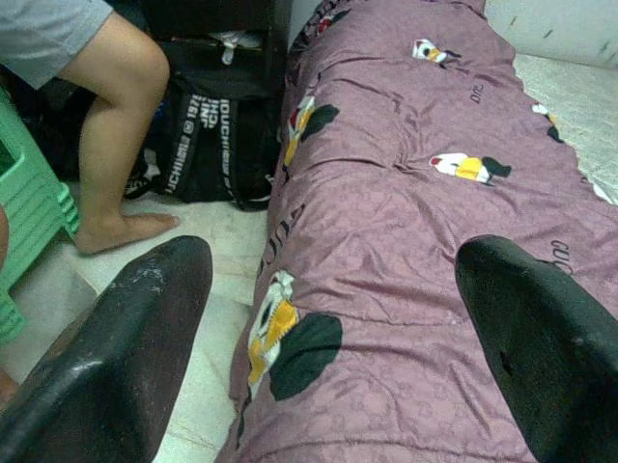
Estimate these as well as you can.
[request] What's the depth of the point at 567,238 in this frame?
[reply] I'd estimate 556 mm.
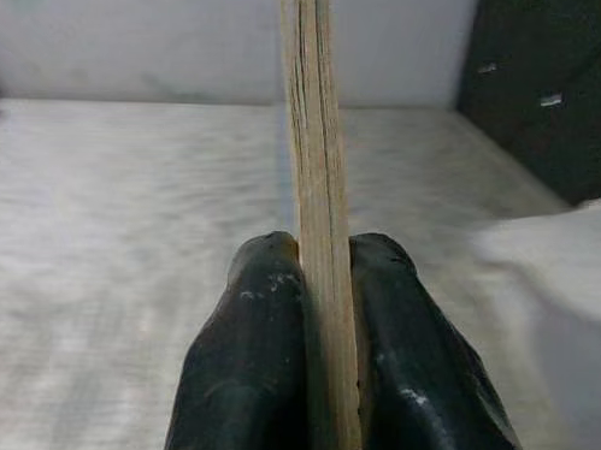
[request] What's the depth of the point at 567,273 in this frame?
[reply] I'd estimate 537 mm.
